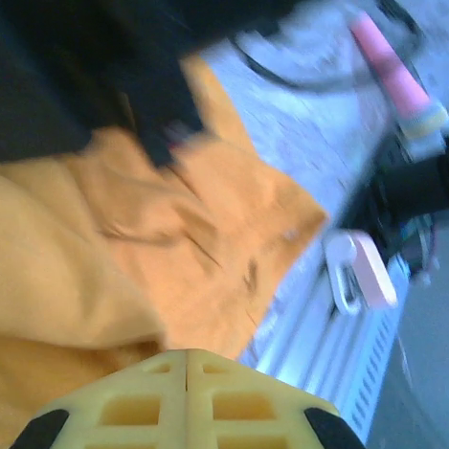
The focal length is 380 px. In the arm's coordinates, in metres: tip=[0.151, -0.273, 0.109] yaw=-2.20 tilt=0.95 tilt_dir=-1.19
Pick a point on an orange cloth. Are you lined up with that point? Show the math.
Orange cloth: at (101, 256)
Going straight down, the gripper lands at: (75, 364)
Offset right in the picture ≈ -0.003 m
Offset up in the picture ≈ 0.038 m
Picture right, in the arm's axes = (cos(yaw), sin(yaw)) = (cos(-2.20), sin(-2.20)) = (-0.589, -0.808)
Picture up, in the arm's axes = (-sin(yaw), cos(yaw)) = (0.808, -0.589)
Move = offset right · picture right + offset up · picture up = -0.003 · (-0.589, -0.808) + 0.038 · (0.808, -0.589) = (0.032, -0.020) m
Goal = tip + move = (0.151, -0.273) + (0.032, -0.020) = (0.183, -0.293) m
Distance to move = √(0.032² + (-0.020)²) = 0.038 m
Lined up (within 0.02 m)? 0.038 ≥ 0.02, so no
